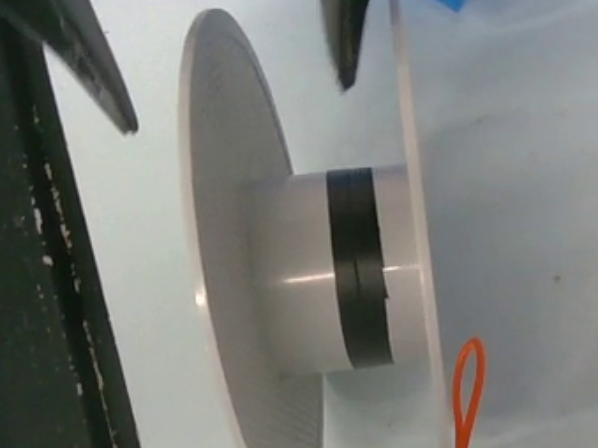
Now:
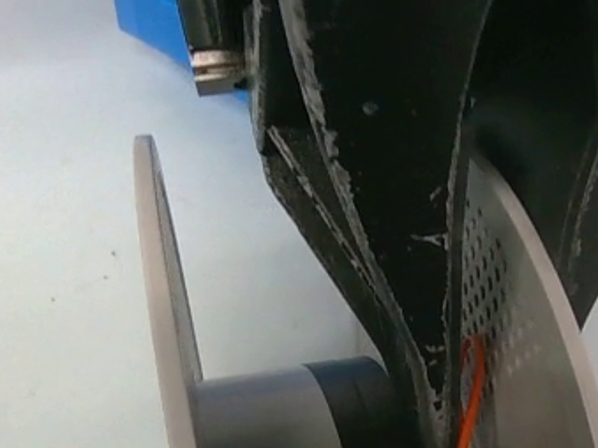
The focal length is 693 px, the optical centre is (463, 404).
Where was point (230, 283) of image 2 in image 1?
[320, 111]
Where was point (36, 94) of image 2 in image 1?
out of view
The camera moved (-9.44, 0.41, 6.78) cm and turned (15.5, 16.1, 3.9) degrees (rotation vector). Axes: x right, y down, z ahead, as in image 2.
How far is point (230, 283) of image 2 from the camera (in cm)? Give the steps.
Same point in image 1: (320, 111)
Lens distortion: small
Corrected for the turn = (320, 111) rotated by (-15.5, -16.1, -3.9) degrees = (103, 313)
Disparity in x = 103 − 230 = -127 px
Pixels from centre = 103 − 463 = -360 px
Depth = (focal length × move right − pixels from centre × move ahead) / disparity = (693 × (-9.44) − (-360) × 6.78) / (-127) = (-6541.92 − (-2440.8)) / (-127) = -4101.12 / (-127) = 32.3 cm
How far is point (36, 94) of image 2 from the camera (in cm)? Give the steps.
Same point in image 1: out of view, so can't triangulate
Depth by eye ≈ 33.2 cm
